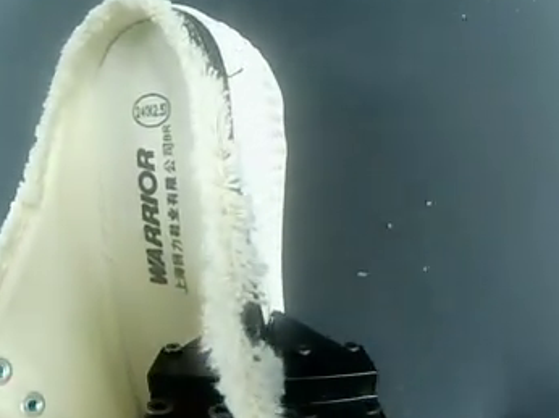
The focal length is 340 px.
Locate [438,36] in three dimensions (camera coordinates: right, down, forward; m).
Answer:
(0.102, -0.104, 0.177)

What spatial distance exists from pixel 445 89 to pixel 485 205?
72 mm

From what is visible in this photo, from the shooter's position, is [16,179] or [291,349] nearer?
[291,349]

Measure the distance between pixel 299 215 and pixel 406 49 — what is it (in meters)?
0.12

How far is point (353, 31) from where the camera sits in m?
0.18

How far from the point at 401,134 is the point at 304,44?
7.8 centimetres

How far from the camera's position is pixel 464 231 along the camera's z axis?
17.8cm

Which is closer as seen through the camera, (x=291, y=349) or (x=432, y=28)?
(x=291, y=349)

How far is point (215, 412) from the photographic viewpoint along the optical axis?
0.231 feet

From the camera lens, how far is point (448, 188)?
0.587ft

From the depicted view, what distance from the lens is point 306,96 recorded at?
0.19 meters

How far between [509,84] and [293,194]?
0.16 meters

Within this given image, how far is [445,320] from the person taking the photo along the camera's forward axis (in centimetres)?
18.2

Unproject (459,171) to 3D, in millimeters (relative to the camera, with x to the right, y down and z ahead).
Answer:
(105, -19, 178)

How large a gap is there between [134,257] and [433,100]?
17.6 centimetres

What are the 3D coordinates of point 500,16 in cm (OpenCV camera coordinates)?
(15.5, -12.5, 17.0)

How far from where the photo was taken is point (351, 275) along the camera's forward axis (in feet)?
0.62

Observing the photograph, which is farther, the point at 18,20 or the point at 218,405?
the point at 18,20

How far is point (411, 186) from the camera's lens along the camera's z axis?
0.18 meters

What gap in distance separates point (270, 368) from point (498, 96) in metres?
0.20

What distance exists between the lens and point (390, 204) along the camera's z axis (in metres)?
0.18
